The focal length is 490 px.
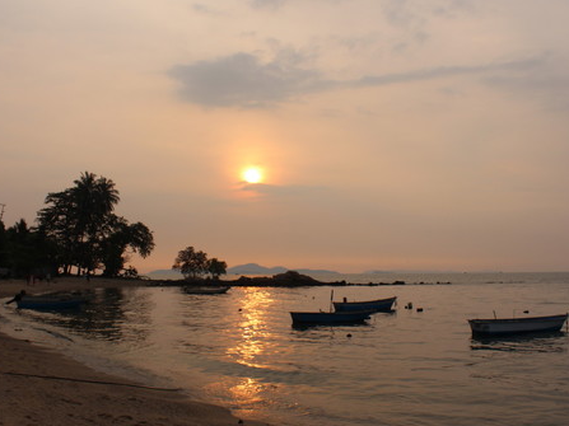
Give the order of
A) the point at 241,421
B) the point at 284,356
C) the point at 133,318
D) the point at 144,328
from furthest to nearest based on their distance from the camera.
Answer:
the point at 133,318
the point at 144,328
the point at 284,356
the point at 241,421

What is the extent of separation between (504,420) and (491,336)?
80.8 feet

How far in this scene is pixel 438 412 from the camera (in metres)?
16.7

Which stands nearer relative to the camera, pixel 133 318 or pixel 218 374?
pixel 218 374

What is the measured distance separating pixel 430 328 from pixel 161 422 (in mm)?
38082

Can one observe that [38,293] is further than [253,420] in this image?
Yes

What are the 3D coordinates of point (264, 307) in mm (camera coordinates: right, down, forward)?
(-2979, 14059, 72911)

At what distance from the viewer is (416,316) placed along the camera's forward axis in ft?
201

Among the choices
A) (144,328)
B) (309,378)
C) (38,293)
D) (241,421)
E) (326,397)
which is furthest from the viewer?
(38,293)

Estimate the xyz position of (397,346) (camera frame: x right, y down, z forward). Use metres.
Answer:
(8.03, 9.49, 34.30)

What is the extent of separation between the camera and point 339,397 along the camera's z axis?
18880 millimetres

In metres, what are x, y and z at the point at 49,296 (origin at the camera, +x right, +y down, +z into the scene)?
(-26.20, 9.43, 55.72)

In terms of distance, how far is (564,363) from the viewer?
27780mm

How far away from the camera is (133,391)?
16.9 m

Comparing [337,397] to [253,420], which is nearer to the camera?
[253,420]

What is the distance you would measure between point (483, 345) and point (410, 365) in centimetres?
1141

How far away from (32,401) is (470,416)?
13.4m

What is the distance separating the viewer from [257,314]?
60.0 metres

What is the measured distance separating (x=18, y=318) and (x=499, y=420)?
130ft

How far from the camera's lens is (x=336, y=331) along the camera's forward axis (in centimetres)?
4466

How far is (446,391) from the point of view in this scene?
20.2 metres

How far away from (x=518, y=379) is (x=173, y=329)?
27465 millimetres

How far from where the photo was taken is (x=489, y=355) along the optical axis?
30229 mm
